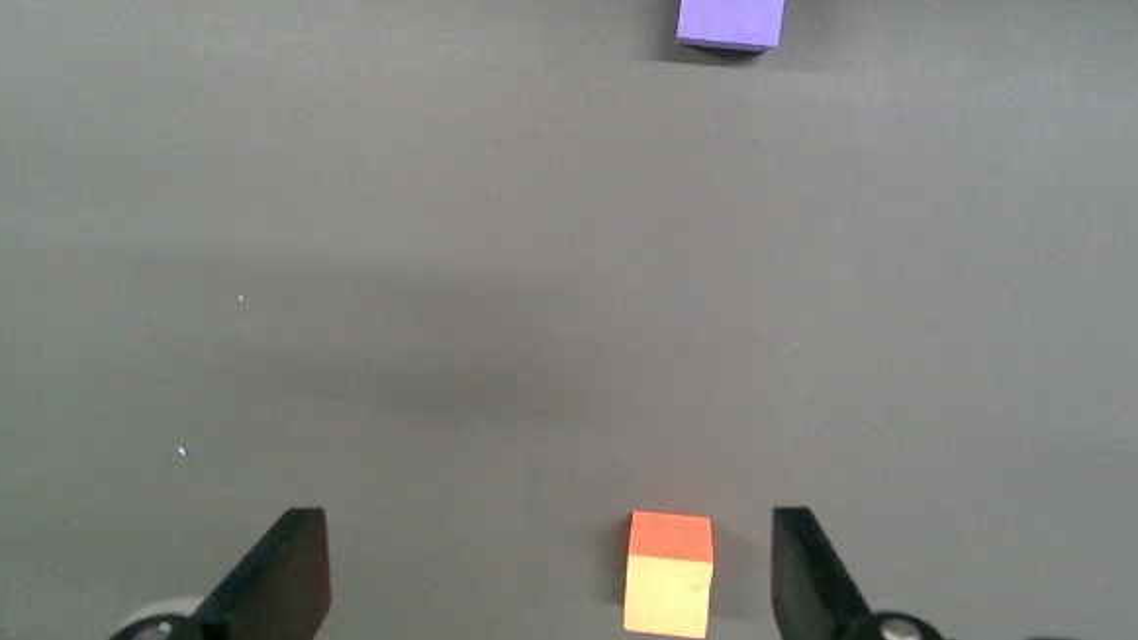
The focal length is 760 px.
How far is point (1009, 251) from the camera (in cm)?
51.7
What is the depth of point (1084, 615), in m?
0.565
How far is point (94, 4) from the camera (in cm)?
56.0
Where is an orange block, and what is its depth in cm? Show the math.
Pixel: (668, 548)
Opposite edges: (664, 633), (674, 516)
Size in pixels = √((674 − 664)² + (633 − 516)²) = 117 px
Physical size ≈ 8.3 cm
Distance from the camera = focal length × physical size ÷ size in pixels = 760 × 8.3 ÷ 117 = 53.9 cm
